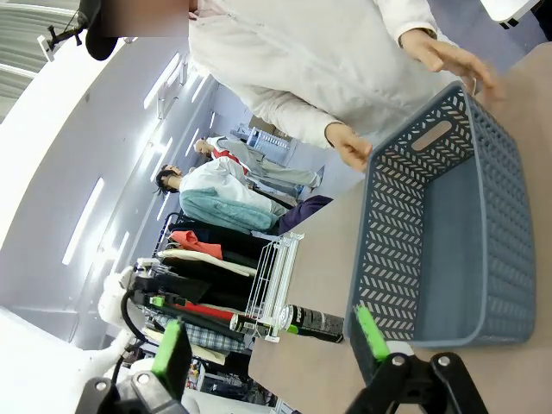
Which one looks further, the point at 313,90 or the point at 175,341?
the point at 313,90

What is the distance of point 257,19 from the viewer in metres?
0.529

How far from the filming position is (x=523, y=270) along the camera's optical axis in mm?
275

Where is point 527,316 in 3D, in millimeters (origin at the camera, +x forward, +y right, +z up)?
(258, 289, -112)

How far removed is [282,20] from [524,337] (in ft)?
2.090

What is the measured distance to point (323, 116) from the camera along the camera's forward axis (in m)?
0.651

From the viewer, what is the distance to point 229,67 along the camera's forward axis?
63.2 centimetres

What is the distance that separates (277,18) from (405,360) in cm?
60.8

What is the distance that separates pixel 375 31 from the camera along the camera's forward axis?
1.681 feet

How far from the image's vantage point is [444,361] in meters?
0.087

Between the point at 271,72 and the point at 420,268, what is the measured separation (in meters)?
0.484

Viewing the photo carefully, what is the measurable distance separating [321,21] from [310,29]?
0.028 metres

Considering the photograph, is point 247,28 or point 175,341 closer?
point 175,341

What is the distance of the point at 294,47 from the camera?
1.828 feet

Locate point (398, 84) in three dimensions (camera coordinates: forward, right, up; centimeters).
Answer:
(58.1, 26.6, 27.5)

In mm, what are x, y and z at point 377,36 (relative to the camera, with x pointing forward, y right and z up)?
(518, 205, 349)

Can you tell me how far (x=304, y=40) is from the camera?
54.4 centimetres

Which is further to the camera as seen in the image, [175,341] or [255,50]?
[255,50]

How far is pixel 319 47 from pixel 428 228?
1.303ft

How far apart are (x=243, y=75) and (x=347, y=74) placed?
0.732ft

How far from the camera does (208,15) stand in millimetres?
552
